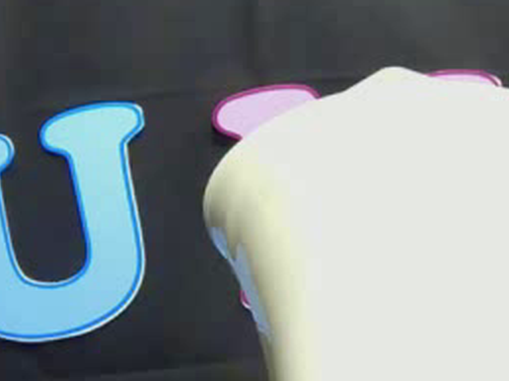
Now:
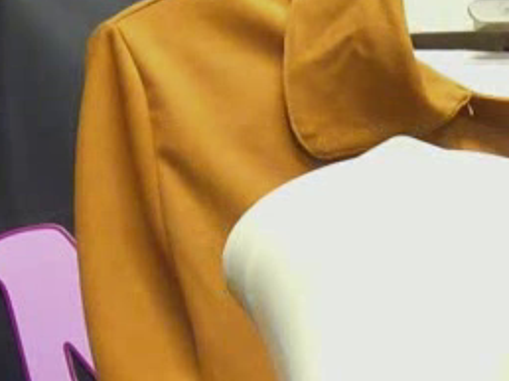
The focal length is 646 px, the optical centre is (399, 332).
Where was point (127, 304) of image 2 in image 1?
out of view
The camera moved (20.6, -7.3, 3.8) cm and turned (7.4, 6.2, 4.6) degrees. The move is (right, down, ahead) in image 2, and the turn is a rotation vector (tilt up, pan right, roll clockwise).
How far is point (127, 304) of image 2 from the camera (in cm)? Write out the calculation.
Same point in image 1: out of view, so can't triangulate
Depth by eye ≈ 26.4 cm
